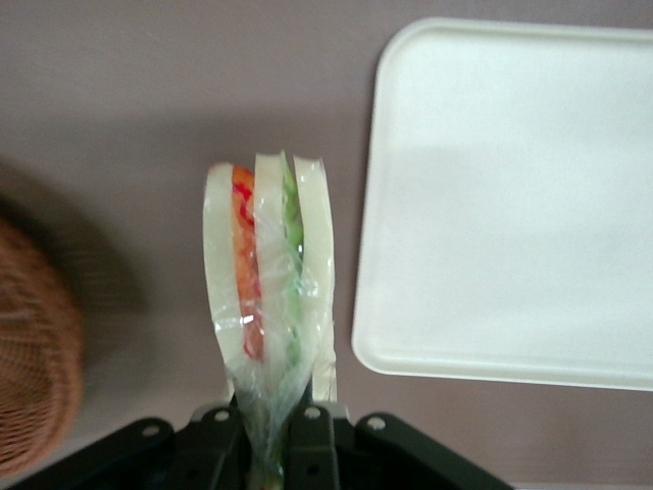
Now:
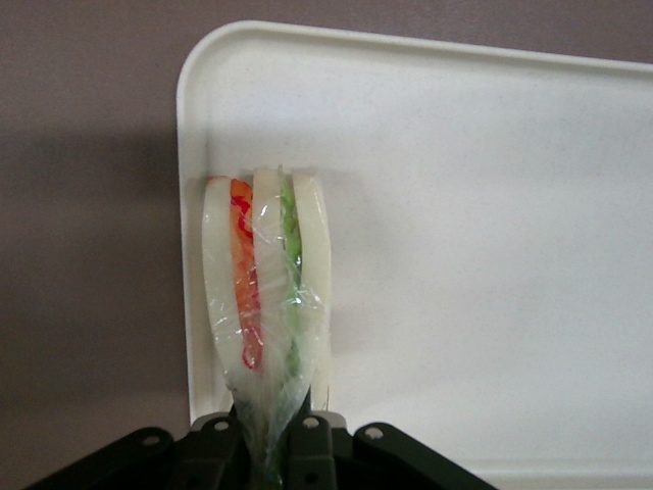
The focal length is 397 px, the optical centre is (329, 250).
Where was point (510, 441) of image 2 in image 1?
[593, 345]
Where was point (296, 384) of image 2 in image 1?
moved
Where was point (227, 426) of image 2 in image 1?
on the gripper
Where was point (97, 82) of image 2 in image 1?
[321, 68]
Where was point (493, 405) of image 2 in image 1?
[582, 314]
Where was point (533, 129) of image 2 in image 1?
[635, 94]
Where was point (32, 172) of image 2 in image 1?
[271, 131]
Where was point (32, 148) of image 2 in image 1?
[274, 115]
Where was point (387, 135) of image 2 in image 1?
[519, 102]
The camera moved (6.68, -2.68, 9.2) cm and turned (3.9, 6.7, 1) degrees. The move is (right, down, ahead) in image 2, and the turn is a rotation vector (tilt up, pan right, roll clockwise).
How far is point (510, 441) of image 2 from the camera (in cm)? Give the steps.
In image 1: (593, 345)
Lens distortion: small
Without the rotation = (593, 345) rotated by (-3.9, -6.7, -1) degrees = (536, 363)
Shift in y = 363 - 441 = -78 px
Pixels from centre = 363 - 250 = 113 px
Depth = (focal length · move down - pixels from centre · move ahead) / shift = (397 · (-2.68) - 113 · 9.2) / (-78) = (-1063.96 - 1039.6) / (-78) = -2103.56 / (-78) = 27.0 cm
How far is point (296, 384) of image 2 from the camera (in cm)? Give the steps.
In image 1: it moved, so can't triangulate
Estimated depth ≈ 13.4 cm
